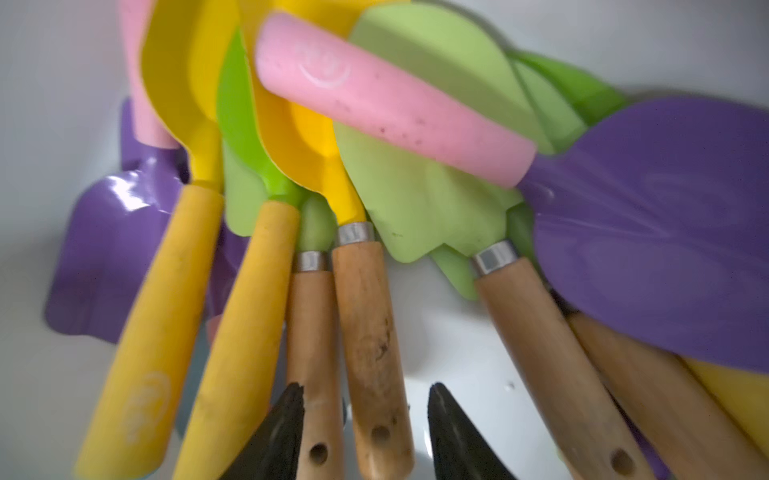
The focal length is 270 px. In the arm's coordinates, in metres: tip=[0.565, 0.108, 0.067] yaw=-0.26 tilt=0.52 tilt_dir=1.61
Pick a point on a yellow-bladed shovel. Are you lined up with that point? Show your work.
Yellow-bladed shovel: at (365, 316)
Going straight down, the gripper lands at: (372, 395)
Offset right in the picture ≈ -0.003 m
Offset up in the picture ≈ 0.026 m
Picture right, in the arm's axes = (cos(yaw), sin(yaw)) = (cos(-0.26), sin(-0.26)) = (0.966, -0.257)
Picture up, in the arm's axes = (-sin(yaw), cos(yaw)) = (0.257, 0.966)
Move = offset right × picture right + offset up × picture up = -0.003 × (0.966, -0.257) + 0.026 × (0.257, 0.966) = (0.004, 0.026) m
New position = tip + move = (0.565, 0.108) + (0.004, 0.026) = (0.569, 0.134) m
Length of the move = √(0.004² + 0.026²) = 0.026 m
Lined up (within 0.02 m)? 0.026 ≥ 0.02, so no
